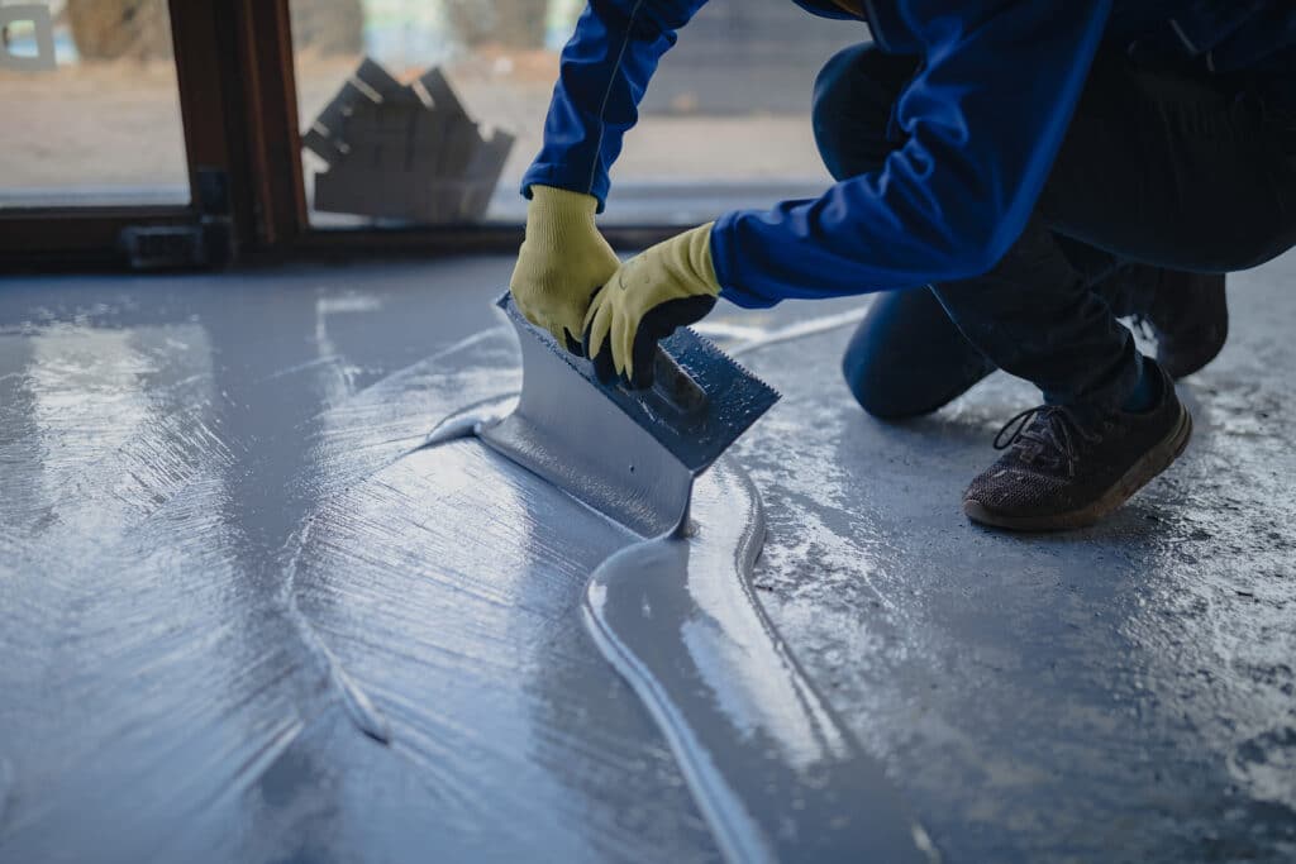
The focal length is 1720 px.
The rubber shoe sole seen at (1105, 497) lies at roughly 1.8 metres from the camera.
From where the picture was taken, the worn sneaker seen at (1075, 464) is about 1.8 metres away.
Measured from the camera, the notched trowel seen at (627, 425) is 1.8 metres away.
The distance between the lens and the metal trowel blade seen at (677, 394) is 1.7 metres.
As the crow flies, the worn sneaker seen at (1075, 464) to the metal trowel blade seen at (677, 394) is 0.4 metres.
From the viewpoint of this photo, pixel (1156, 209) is 1.7 metres away.
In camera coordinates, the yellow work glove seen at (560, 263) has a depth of 1.8 metres.
